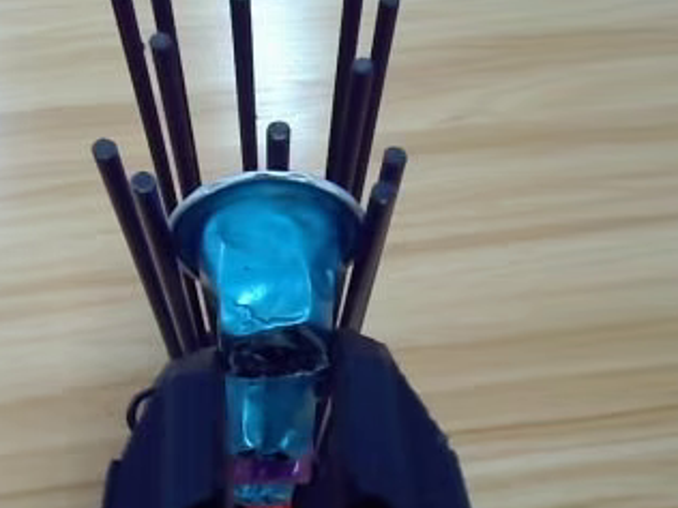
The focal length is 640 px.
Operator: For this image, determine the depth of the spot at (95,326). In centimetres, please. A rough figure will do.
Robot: 29
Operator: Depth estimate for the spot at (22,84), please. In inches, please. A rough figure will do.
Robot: 14
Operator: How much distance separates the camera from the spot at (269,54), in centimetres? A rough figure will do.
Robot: 39
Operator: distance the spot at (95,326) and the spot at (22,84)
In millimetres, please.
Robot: 156
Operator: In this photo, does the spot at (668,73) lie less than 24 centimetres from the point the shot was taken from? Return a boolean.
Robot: False
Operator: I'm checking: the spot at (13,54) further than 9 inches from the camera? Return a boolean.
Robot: True
